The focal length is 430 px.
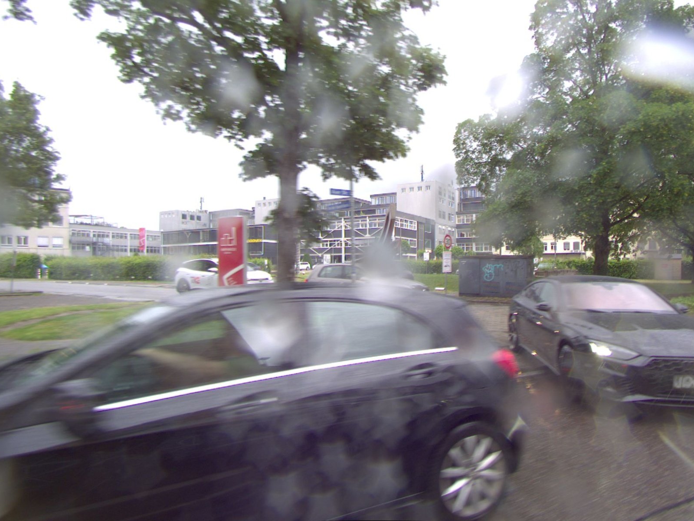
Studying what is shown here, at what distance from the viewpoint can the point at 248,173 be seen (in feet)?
26.4

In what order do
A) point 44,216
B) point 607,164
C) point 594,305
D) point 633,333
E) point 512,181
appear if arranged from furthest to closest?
point 44,216
point 512,181
point 607,164
point 594,305
point 633,333

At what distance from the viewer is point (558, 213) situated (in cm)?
1636

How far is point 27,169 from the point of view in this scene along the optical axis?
17737 millimetres

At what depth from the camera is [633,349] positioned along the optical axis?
4191 mm

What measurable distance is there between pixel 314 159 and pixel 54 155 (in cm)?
1611

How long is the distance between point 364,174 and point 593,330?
4757 mm

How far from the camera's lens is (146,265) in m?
38.0

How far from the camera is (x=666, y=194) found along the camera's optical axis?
1433cm

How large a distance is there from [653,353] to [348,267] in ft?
24.3

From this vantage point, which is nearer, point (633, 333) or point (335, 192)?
point (633, 333)

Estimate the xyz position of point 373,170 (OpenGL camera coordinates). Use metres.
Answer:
(0.48, 1.57, -7.78)

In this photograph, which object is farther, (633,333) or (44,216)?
(44,216)

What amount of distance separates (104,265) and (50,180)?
24.9m

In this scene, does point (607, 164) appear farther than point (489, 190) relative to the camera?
No

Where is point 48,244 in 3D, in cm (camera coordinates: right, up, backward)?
(-5539, 294, -8346)

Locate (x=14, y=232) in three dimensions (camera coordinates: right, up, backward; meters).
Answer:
(-59.41, 4.87, -80.76)

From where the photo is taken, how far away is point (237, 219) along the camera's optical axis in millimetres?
11977

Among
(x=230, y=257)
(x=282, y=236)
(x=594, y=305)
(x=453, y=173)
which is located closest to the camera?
(x=594, y=305)

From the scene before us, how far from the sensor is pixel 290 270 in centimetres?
671

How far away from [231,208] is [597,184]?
12.5 meters

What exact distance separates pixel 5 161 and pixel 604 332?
69.0 ft

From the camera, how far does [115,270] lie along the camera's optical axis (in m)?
40.8
